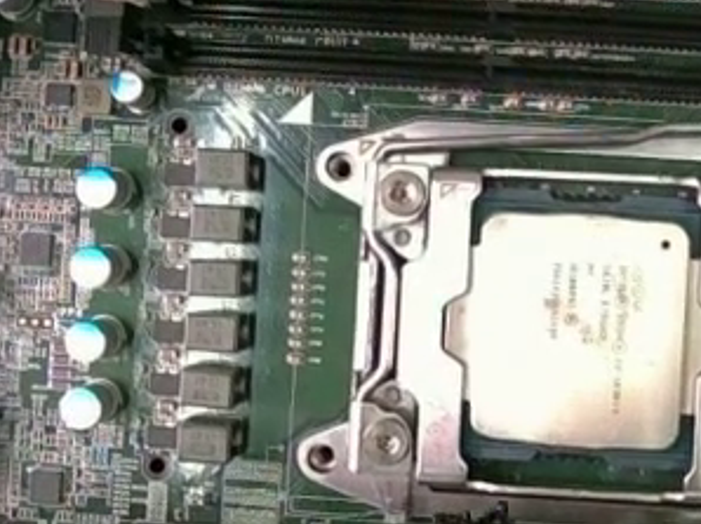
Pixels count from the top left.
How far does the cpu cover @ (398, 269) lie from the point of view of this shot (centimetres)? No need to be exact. It's 17 cm away.
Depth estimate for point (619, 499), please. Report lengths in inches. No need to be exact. Looks like 7 in.
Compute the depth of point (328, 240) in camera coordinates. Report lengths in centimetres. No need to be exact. It's roughly 18 cm from the lens.
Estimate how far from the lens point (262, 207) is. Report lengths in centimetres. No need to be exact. I'd say 18 cm.
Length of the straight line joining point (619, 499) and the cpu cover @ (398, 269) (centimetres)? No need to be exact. About 6 cm apart.
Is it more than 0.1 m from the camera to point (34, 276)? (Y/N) Y.
